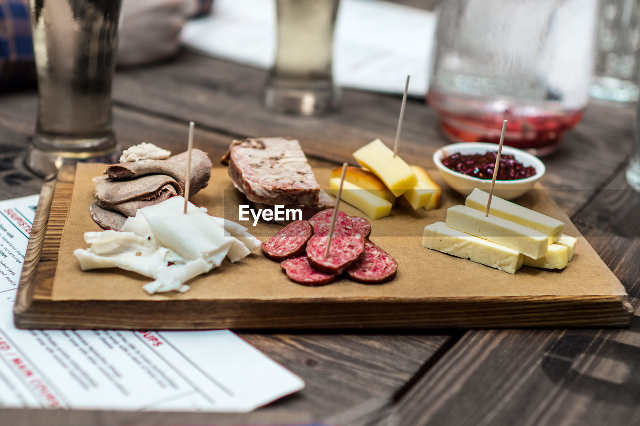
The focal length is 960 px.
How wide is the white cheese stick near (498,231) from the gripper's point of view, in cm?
1.5 cm
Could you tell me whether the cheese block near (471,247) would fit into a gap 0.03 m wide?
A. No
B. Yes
B.
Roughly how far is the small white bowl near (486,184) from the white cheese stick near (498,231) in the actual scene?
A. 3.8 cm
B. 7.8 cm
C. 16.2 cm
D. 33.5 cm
B.
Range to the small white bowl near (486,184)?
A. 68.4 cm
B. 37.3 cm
A.
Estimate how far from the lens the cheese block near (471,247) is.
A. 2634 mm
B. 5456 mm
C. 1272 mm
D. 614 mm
D.
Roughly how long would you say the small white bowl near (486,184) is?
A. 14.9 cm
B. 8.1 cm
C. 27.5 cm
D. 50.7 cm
B.
